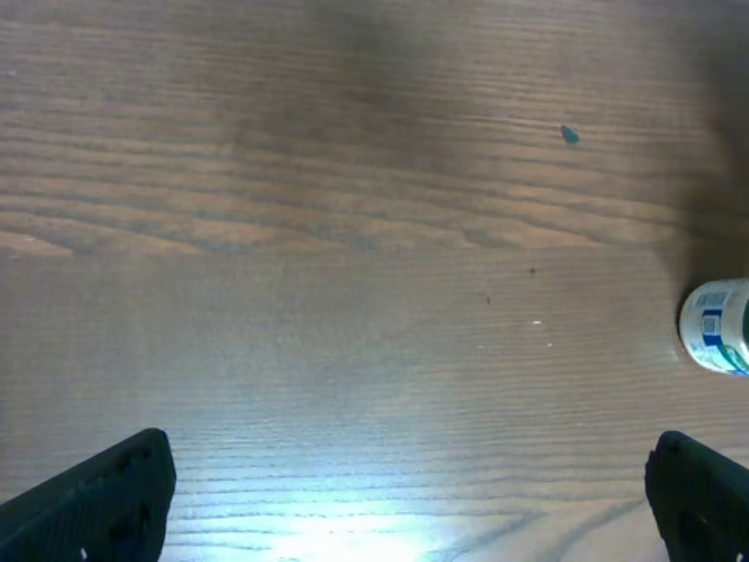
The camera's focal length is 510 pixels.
Q1. how far forward along the gripper's pointing direction is the barcode label @ x=712, y=298 relative to the finger tips
A1. 23.4 cm along the approach axis.

Q2. Measure the sideways offset of the barcode label @ x=712, y=298 from the jaws.
A2. 20.9 cm to the right, roughly.

